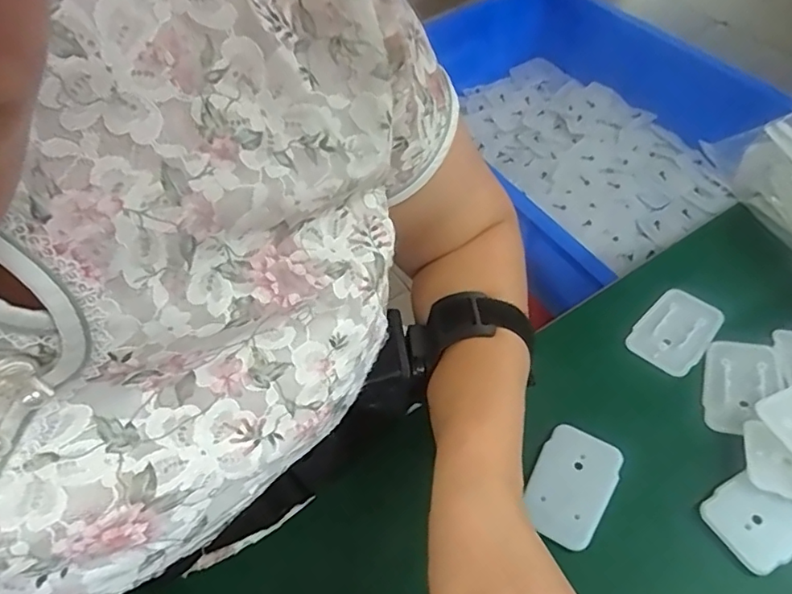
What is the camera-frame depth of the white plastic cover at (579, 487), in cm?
33.5
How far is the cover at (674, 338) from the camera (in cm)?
39.9
